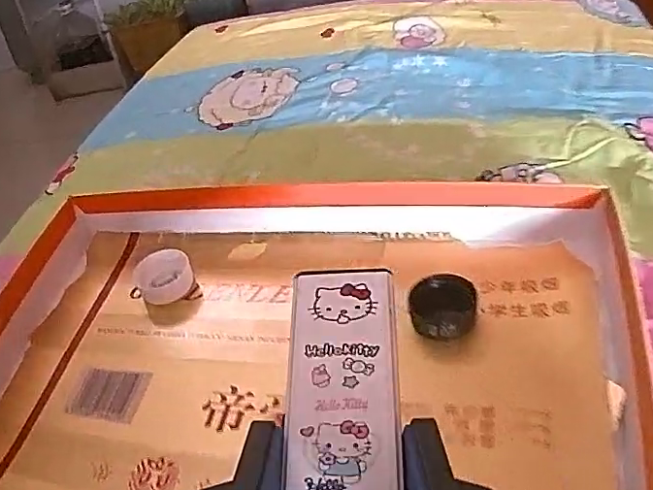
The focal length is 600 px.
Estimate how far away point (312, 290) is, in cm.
14.4
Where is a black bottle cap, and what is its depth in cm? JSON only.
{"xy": [442, 306], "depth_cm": 25.0}
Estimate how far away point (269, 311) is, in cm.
27.8
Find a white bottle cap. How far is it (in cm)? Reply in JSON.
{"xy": [164, 277], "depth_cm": 29.3}
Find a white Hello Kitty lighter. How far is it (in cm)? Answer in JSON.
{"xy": [343, 432], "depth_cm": 12.0}
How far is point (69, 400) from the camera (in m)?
0.255
